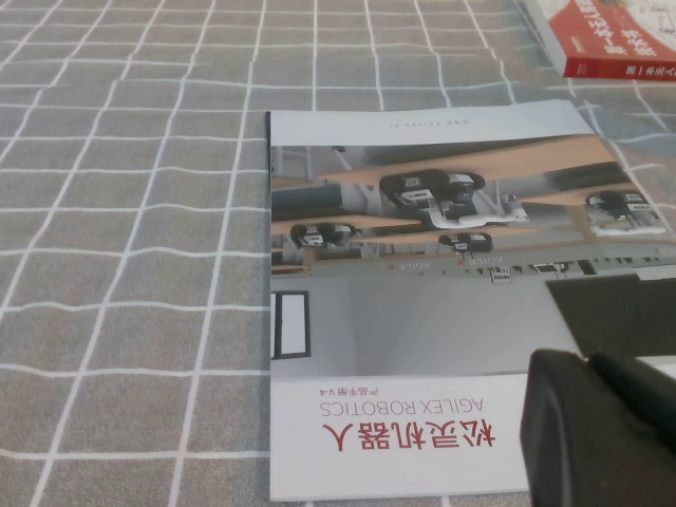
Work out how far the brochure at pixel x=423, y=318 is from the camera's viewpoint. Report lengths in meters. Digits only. 0.294
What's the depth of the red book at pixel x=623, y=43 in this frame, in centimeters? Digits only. 48.1
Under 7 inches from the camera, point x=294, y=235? no
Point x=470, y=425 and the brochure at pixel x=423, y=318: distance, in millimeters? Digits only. 59
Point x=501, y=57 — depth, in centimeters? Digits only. 50.3
